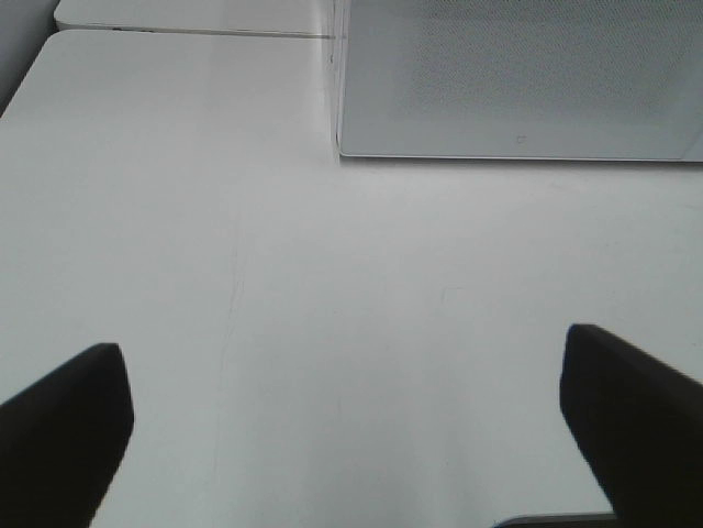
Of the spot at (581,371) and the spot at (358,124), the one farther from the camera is the spot at (358,124).
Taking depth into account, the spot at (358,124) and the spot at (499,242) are 16.1 centimeters apart.
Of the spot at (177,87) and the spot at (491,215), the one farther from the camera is the spot at (177,87).
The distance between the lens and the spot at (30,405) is 9.1 centimeters.
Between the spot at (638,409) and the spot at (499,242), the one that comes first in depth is the spot at (638,409).
